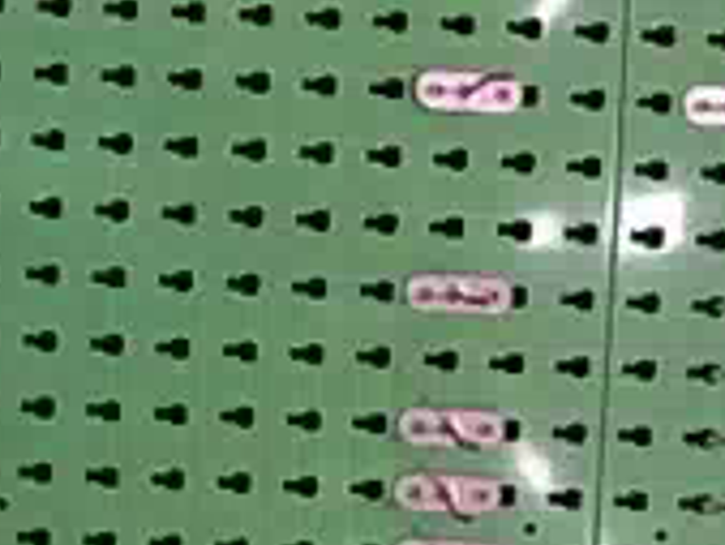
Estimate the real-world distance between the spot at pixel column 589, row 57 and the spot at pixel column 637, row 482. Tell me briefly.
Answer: Best guess: 35.7cm.
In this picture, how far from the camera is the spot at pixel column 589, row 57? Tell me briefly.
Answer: Roughly 77.5cm from the viewpoint.
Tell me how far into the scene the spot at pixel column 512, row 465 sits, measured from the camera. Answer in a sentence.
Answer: The depth is 78.3cm.
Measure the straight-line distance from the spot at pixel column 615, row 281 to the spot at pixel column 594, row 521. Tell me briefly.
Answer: Around 20.3cm, point to point.
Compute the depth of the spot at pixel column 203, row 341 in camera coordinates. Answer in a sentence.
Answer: That's 77.1cm.
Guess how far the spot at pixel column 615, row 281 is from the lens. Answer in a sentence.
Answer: It's 78.1cm away.
